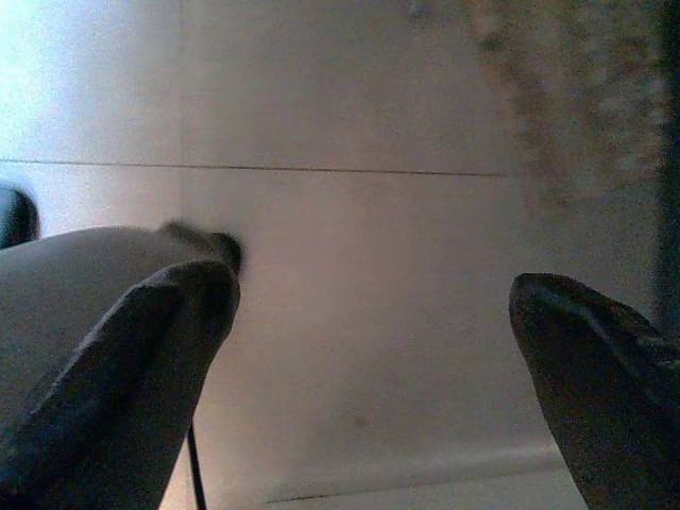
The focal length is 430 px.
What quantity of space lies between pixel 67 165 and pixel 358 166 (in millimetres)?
380

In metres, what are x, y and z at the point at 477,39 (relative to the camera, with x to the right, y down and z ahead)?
(0.198, -0.303, 0.618)

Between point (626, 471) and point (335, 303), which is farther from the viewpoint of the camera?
point (335, 303)

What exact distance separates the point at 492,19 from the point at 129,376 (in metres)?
0.707

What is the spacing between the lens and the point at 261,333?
0.602 meters

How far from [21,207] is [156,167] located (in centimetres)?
17.1

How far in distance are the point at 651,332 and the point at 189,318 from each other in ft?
0.252

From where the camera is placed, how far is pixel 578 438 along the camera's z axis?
0.076 metres

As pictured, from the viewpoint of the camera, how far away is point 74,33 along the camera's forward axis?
1.779 ft

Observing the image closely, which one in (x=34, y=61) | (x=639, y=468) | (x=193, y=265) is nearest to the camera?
(x=639, y=468)

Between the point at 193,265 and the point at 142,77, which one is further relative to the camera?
the point at 142,77

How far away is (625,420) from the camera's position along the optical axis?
0.064 meters

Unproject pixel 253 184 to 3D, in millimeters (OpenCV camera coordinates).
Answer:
(-117, -89, 582)

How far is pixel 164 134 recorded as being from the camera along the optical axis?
22.13 inches

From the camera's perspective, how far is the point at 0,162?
0.543 meters

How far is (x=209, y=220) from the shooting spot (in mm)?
577

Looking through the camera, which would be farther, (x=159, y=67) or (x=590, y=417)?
(x=159, y=67)

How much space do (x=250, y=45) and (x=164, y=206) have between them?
24.2 cm

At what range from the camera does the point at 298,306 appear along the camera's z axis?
1.989 feet

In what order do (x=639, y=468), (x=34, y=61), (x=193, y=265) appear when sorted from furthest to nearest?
(x=34, y=61) > (x=193, y=265) > (x=639, y=468)

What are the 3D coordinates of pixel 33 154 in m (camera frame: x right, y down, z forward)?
(-0.391, -0.122, 0.546)

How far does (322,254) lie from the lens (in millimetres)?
604

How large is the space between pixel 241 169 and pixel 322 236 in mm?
142
